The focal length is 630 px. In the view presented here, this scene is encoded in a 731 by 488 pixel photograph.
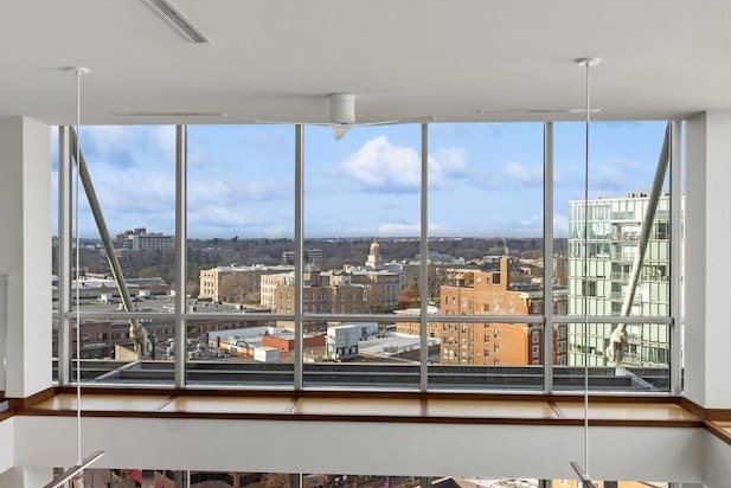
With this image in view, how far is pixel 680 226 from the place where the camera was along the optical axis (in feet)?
16.6

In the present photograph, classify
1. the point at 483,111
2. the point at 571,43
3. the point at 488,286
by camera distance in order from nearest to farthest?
the point at 571,43
the point at 483,111
the point at 488,286

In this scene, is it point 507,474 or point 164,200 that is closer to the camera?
point 507,474

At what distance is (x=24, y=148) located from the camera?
16.2ft

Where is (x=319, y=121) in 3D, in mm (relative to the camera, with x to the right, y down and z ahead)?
(-343, -911, 4718)

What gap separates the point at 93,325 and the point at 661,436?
15.2 ft

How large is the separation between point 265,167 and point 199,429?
218 cm

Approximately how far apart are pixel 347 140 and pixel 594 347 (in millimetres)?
2693

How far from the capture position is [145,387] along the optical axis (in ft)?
17.7

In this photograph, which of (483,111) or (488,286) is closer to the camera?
(483,111)

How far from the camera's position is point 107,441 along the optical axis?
4773 millimetres

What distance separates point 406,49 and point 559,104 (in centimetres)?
160

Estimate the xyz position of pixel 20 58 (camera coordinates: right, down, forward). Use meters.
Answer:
(-1.76, -0.95, 3.25)

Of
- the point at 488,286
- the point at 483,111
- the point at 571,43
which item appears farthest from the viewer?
the point at 488,286

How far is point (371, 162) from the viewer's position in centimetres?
538

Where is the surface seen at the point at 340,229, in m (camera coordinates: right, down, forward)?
(-0.21, -0.13, 5.41)

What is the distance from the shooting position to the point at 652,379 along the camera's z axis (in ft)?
17.0

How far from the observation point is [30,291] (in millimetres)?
5001

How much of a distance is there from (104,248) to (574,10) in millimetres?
4420

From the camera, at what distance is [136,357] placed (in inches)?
217

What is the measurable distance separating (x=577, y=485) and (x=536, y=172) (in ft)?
8.19

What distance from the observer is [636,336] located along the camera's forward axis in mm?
5211

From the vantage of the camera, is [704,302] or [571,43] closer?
[571,43]
